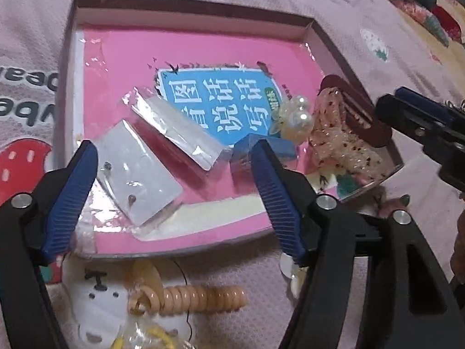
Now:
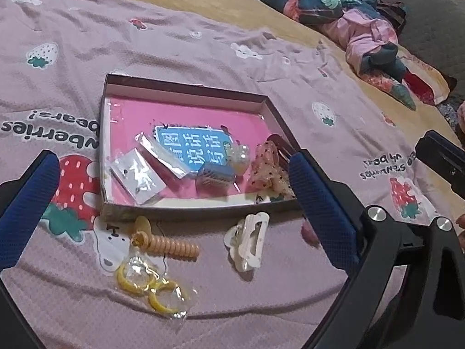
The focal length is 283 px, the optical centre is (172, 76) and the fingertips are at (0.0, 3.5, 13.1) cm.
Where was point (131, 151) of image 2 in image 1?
[118, 125]
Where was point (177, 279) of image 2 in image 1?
[210, 346]
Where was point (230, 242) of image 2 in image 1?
[290, 271]
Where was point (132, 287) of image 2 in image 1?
out of view
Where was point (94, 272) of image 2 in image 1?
out of view
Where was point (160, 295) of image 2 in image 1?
out of view
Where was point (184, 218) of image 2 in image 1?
[216, 245]
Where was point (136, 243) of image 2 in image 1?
[137, 308]
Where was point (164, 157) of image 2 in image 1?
[176, 130]
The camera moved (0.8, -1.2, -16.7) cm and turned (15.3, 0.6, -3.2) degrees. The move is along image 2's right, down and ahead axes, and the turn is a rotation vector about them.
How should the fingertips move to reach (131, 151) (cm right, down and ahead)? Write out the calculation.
In image 1: (118, 125)
Lens distortion: small
With the camera's turn undone = (118, 125) rotated by (-15.3, -0.6, 3.2) degrees = (105, 205)
Parallax in y = 205 - 151 = 54 px
Pixels from centre = 205 - 76 = 129 px
Depth = (focal length * move down - pixels from centre * move ahead) / parallax = (283 * (-1.2) - 129 * (-16.7)) / 54 = (-339.6 - (-2154.3)) / 54 = 1814.7 / 54 = 33.6 cm
Right of the camera: about -5.0 cm
Down from the camera: about 9.1 cm
From the fingertips = (right, down, depth) - fingertips = (-5.0, 9.1, 33.6) - (0.0, 3.5, 13.1) = (-5.0, 5.6, 20.5) cm
Between the fingers? no
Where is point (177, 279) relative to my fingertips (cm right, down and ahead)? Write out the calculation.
In image 1: (210, 346)
Lens distortion: too large to triangulate
Depth: about 23.4 cm
Right of the camera: about 0.5 cm
Down from the camera: about 20.7 cm
From the fingertips = (right, down, depth) - fingertips = (0.5, 20.7, 23.4) - (0.0, 3.5, 13.1) = (0.5, 17.2, 10.3) cm
Between the fingers? no
